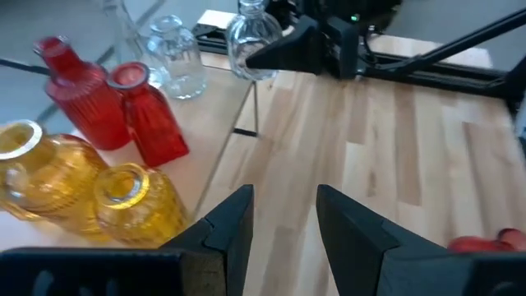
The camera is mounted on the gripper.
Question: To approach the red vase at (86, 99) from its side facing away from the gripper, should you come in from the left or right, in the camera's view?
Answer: left

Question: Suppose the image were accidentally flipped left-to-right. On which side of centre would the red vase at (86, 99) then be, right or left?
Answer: right

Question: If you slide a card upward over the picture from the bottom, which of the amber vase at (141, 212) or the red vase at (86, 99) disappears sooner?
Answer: the amber vase

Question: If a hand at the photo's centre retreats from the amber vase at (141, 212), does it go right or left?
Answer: right

